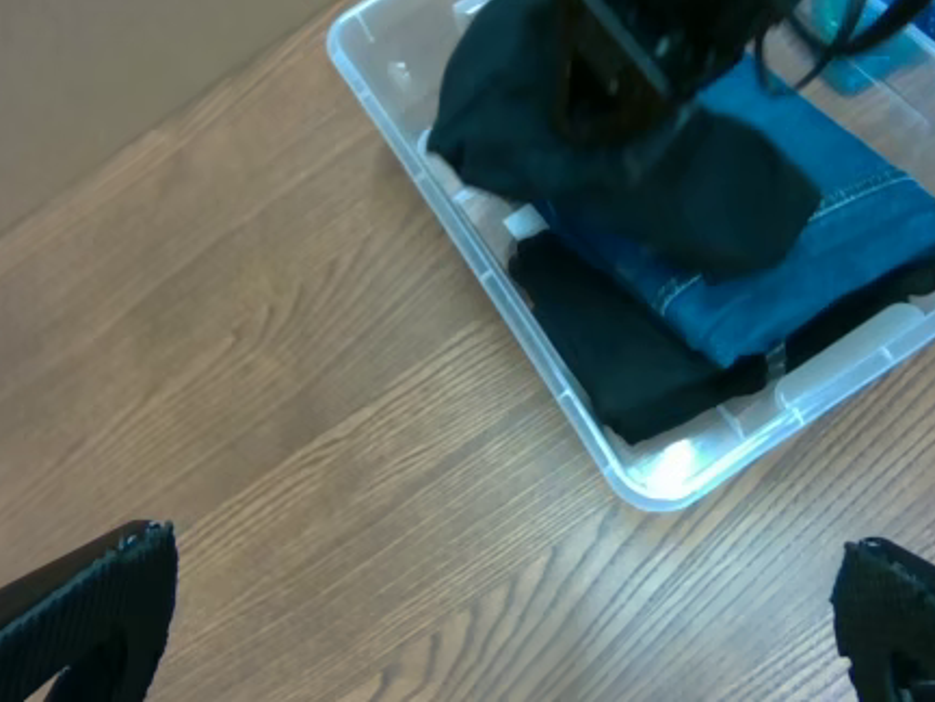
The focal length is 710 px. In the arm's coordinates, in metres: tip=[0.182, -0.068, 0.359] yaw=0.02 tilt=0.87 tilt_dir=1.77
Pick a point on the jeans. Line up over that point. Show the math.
Jeans: at (881, 226)
Going straight down, the gripper lands at: (634, 600)
Gap right in the image ≈ 0.151 m
Gap up in the image ≈ 0.189 m
Image right, in the arm's axes = (cos(yaw), sin(yaw)) = (cos(0.02), sin(0.02)) = (1.000, 0.020)
Image up, in the arm's axes = (-sin(yaw), cos(yaw)) = (-0.020, 1.000)
Move = gap right × image right + gap up × image up = 0.151 × (1.000, 0.020) + 0.189 × (-0.020, 1.000) = (0.147, 0.192) m
Goal = tip + move = (0.182, -0.068) + (0.147, 0.192) = (0.329, 0.124) m
Distance to move = √(0.147² + 0.192²) = 0.242 m
Lined up to begin with (within 0.02 m)? 0.242 ≥ 0.02, so no
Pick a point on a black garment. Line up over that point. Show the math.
Black garment: at (698, 191)
Going straight down, the gripper lands at: (634, 600)
Gap right in the image ≈ 0.049 m
Gap up in the image ≈ 0.181 m
Image right, in the arm's axes = (cos(yaw), sin(yaw)) = (cos(0.02), sin(0.02)) = (1.000, 0.020)
Image up, in the arm's axes = (-sin(yaw), cos(yaw)) = (-0.020, 1.000)
Move = gap right × image right + gap up × image up = 0.049 × (1.000, 0.020) + 0.181 × (-0.020, 1.000) = (0.045, 0.182) m
Goal = tip + move = (0.182, -0.068) + (0.045, 0.182) = (0.227, 0.114) m
Distance to move = √(0.045² + 0.182²) = 0.187 m
Lined up to begin with (within 0.02 m)? 0.187 ≥ 0.02, so no
